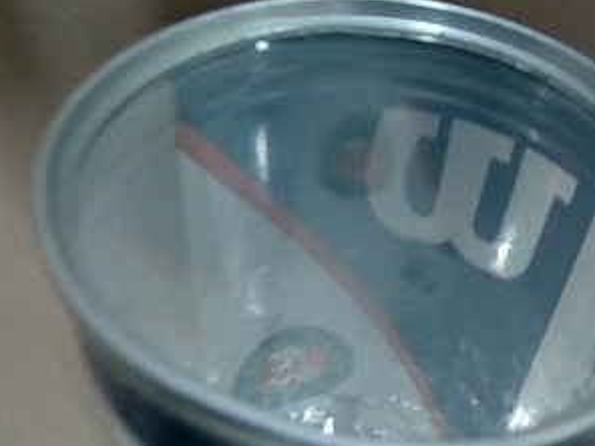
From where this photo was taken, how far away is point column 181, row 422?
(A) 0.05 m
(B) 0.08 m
B
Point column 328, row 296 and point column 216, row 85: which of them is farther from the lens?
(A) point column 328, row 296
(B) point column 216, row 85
A
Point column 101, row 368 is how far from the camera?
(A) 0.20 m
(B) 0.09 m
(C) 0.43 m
B
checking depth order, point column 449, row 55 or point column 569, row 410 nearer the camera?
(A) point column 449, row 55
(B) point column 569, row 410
A
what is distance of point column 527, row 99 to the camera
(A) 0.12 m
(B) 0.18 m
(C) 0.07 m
A
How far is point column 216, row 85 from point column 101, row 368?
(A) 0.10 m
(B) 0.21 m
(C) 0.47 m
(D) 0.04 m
D
